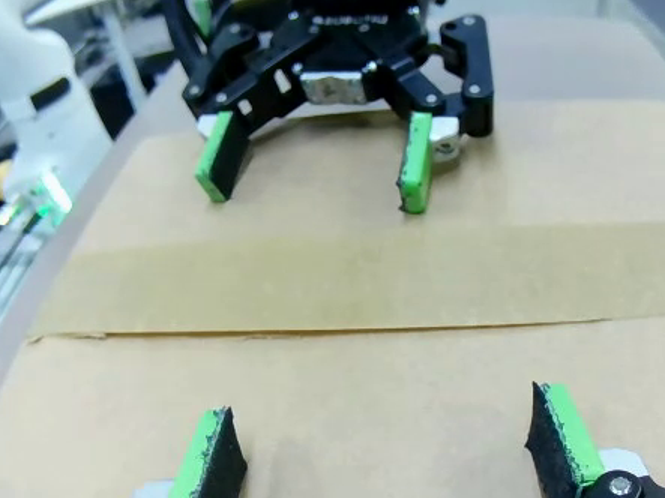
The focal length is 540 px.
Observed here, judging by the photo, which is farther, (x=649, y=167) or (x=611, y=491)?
(x=649, y=167)

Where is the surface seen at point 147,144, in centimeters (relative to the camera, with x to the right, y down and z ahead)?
(-10.9, -6.2, 30.9)

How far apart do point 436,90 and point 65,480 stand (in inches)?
8.24

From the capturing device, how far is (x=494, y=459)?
141mm

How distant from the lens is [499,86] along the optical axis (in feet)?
1.671

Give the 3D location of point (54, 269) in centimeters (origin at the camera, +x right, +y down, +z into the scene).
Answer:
(-23.0, 1.4, 41.4)

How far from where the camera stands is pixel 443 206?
226 mm

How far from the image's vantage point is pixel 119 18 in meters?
1.662

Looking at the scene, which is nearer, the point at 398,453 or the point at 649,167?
the point at 398,453

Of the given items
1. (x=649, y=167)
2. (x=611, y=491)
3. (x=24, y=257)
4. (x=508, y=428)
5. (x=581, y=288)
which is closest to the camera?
(x=611, y=491)

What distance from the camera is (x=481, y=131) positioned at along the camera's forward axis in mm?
237

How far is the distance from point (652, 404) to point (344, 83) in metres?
0.190

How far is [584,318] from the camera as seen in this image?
17.2 centimetres

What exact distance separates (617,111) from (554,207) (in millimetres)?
93

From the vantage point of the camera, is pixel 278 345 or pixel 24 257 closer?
pixel 278 345

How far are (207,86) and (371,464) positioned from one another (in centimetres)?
19.9

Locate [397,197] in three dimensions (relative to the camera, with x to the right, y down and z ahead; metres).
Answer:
(0.028, -0.022, 0.235)

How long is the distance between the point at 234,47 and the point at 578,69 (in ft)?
1.324

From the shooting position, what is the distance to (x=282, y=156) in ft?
0.898

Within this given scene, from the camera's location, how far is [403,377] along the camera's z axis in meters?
0.168

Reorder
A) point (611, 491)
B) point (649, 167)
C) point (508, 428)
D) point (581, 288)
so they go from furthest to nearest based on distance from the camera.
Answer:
point (649, 167) → point (581, 288) → point (508, 428) → point (611, 491)

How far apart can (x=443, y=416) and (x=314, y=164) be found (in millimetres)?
147

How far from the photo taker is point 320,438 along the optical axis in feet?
0.516
